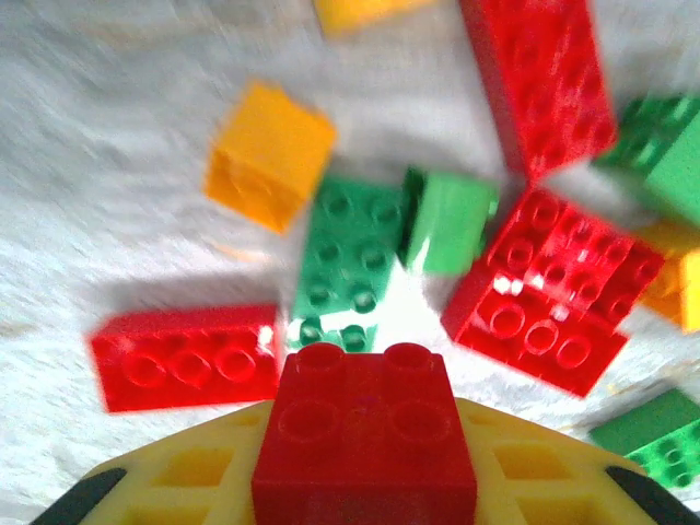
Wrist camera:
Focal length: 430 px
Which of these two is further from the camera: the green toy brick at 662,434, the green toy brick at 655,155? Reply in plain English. The green toy brick at 662,434.
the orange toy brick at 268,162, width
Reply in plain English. About 1.2 inches, judging by the image.
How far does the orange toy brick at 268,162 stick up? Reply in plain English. I'd say 1.2 inches.
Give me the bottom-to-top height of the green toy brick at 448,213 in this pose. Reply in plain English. It's 1.2 inches tall.
